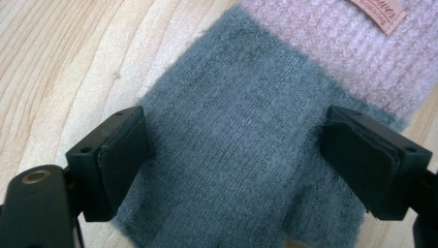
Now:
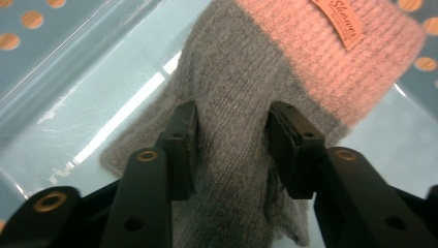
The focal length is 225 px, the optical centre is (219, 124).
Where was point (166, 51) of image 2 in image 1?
out of view
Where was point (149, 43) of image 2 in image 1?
out of view
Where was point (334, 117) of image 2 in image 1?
moved
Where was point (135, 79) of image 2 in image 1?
out of view
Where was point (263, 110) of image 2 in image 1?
moved
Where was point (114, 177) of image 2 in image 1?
out of view
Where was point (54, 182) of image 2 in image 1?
out of view
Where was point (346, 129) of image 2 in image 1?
moved
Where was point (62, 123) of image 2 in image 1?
out of view
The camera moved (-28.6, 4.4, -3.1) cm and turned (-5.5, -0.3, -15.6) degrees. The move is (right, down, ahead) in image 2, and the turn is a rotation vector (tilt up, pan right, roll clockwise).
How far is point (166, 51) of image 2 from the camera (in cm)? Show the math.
In image 1: out of view, so can't triangulate
Depth ~ 13.1 cm
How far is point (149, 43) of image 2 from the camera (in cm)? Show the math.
In image 1: out of view, so can't triangulate
Depth ~ 13.1 cm
